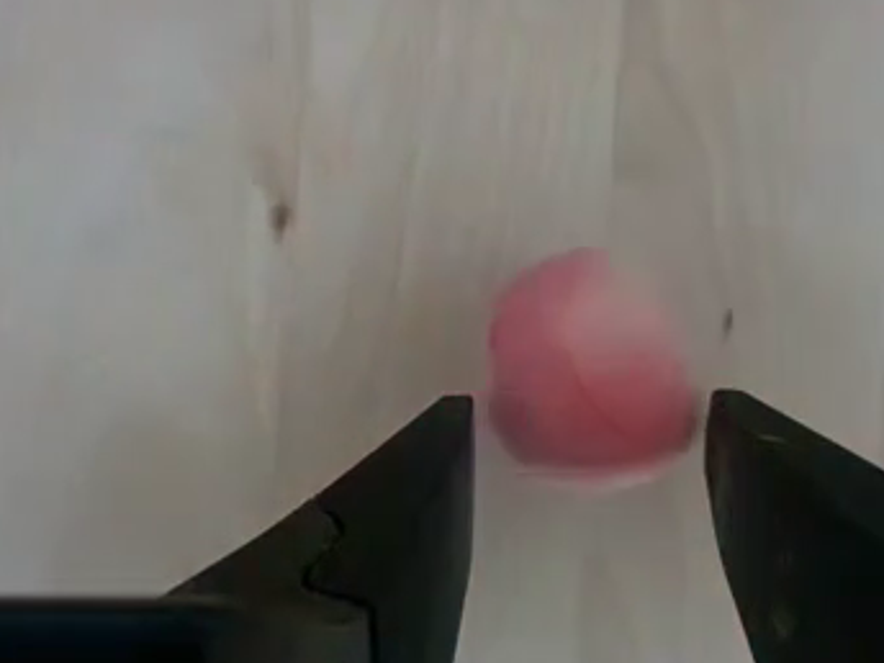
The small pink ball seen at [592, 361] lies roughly 1.0 cm from the fingertips.
